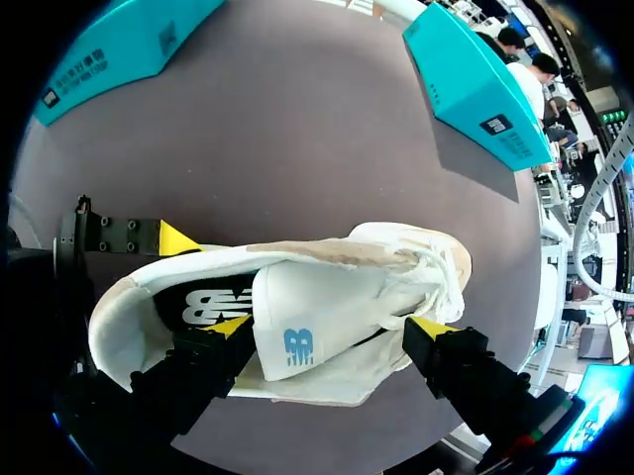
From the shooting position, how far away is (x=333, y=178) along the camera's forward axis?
7.68 inches

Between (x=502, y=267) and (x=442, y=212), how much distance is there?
0.230m

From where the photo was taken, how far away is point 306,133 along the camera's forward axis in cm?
18.8

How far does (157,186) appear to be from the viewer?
135 mm

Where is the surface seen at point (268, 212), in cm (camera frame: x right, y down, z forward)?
(-5.4, -2.7, 17.2)

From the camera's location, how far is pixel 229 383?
74mm

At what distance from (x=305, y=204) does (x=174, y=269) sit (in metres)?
0.131

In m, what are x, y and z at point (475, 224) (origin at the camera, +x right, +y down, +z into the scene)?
(0.231, -0.031, 0.278)

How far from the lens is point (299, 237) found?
7.11 inches

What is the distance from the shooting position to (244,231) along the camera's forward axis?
16.4cm

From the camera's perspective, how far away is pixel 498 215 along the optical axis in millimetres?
317

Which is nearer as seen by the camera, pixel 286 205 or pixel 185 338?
pixel 185 338

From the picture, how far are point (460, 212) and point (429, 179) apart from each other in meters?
0.075

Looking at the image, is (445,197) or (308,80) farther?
(445,197)

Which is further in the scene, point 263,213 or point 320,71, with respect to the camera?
point 320,71

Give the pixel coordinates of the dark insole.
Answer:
(203, 307)

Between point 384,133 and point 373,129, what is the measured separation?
1.5 cm

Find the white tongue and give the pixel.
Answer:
[307, 332]

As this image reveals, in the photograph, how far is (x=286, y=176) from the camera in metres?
0.179
